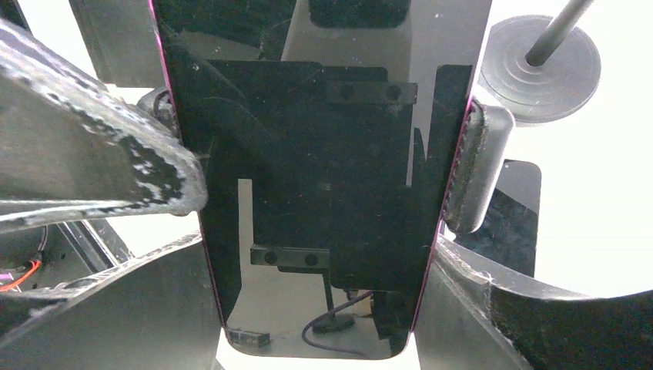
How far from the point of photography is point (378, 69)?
0.07 m

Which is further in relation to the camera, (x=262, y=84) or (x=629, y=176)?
(x=629, y=176)

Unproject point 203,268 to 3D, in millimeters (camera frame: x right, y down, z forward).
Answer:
(-36, 26, 100)

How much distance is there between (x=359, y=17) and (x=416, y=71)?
0.02m

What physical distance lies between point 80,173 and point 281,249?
0.172 feet

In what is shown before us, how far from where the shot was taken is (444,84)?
7.6 centimetres

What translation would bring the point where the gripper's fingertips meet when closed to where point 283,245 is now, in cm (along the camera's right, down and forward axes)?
(-0.9, 0.0, -5.2)

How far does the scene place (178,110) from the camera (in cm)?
8.0

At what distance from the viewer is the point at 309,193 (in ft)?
0.29

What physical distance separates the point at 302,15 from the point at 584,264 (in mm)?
297

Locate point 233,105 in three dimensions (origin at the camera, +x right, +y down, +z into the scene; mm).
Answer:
(-22, -19, 80)

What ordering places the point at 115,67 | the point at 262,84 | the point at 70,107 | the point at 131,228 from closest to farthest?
the point at 70,107 < the point at 262,84 < the point at 115,67 < the point at 131,228

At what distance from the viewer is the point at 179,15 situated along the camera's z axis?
0.232 feet

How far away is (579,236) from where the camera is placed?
0.863 ft

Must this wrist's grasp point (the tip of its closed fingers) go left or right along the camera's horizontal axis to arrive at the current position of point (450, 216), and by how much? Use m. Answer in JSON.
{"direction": "right", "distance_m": 0.037}

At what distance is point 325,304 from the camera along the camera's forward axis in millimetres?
105

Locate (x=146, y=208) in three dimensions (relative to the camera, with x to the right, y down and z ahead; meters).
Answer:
(-0.037, 0.005, 0.068)

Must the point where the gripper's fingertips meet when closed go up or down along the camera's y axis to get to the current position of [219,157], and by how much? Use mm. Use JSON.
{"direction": "up", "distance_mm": 25}

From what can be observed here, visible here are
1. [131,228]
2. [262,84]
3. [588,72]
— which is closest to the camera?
[262,84]

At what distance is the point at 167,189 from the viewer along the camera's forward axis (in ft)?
0.22

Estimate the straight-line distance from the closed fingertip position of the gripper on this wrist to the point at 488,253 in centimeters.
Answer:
18.4

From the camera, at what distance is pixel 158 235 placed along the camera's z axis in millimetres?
337

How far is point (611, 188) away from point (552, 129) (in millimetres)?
66

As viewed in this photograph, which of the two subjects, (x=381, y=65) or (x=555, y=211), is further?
(x=555, y=211)

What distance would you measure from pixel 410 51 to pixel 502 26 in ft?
1.00

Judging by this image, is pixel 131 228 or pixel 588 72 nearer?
pixel 588 72

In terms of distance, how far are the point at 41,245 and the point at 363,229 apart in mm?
405
